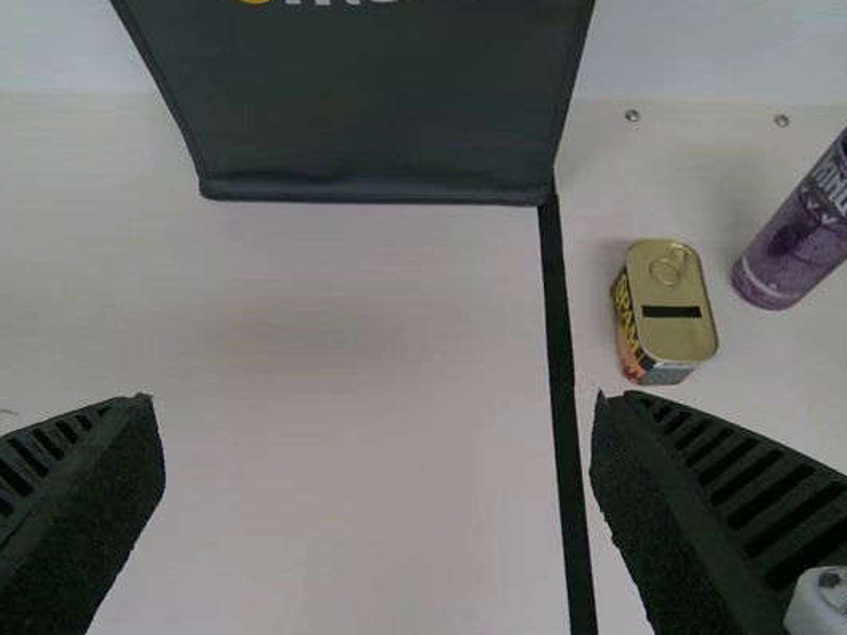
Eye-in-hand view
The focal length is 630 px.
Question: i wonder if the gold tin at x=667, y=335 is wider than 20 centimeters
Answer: no

